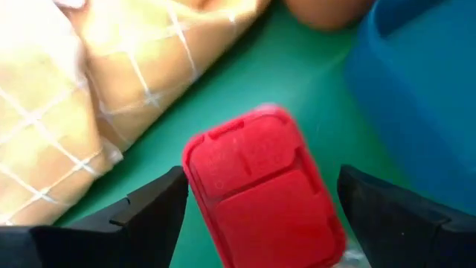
Lateral shift needed to align the end effector with the red-lidded spice jar at (259, 197) (millimetres)? -> 3 millimetres to the left.
